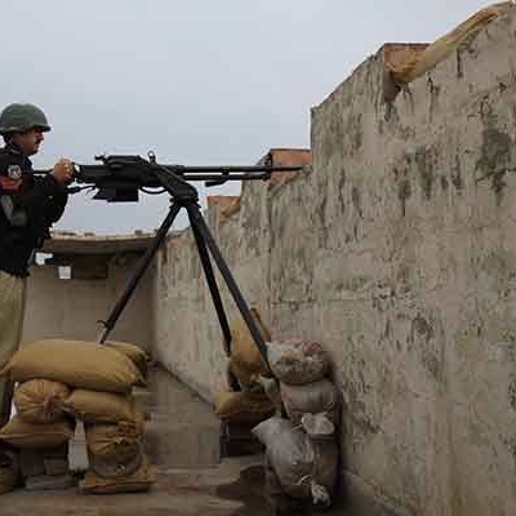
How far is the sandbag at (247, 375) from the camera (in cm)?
385.8
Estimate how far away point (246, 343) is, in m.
3.781
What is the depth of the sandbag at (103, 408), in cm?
324.8
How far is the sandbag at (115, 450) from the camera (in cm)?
332.2
